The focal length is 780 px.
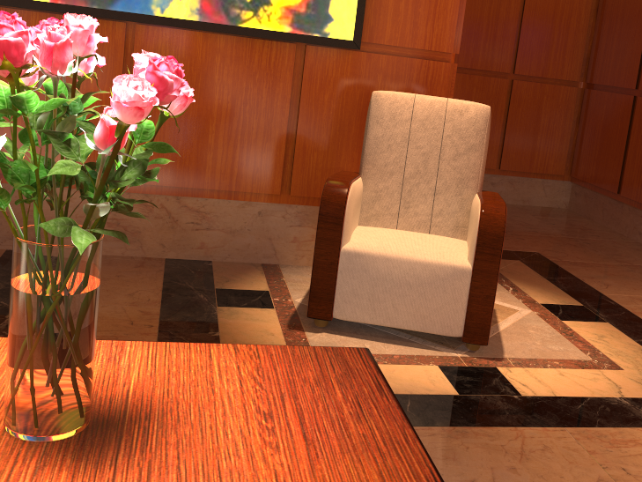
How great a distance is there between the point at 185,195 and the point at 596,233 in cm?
329

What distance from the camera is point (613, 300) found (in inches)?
160

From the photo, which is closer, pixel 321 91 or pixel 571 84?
pixel 321 91

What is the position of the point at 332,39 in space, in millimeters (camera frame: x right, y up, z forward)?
(53, 968, 3687)

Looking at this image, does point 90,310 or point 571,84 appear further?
point 571,84

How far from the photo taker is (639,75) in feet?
18.4

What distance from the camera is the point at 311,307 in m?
3.18

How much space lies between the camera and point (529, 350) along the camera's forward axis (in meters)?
3.23

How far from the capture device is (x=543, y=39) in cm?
618

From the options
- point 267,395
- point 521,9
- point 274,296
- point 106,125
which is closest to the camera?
point 106,125

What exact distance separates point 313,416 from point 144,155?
0.50m

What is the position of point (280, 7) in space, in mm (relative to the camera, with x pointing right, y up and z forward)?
(-193, 1099, 3617)

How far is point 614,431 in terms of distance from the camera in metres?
2.58

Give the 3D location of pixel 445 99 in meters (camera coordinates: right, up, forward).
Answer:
(0.55, 0.63, 3.42)

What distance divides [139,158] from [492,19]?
5452 mm

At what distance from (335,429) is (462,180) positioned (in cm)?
228

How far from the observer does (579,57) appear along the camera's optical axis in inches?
247

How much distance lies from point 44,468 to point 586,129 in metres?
5.93

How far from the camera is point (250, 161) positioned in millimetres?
3852

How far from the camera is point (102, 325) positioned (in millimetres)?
3020

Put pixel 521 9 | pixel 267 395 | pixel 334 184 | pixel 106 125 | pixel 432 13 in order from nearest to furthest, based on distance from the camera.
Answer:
pixel 106 125 < pixel 267 395 < pixel 334 184 < pixel 432 13 < pixel 521 9

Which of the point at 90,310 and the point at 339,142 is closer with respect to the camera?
the point at 90,310

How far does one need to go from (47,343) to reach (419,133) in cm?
250
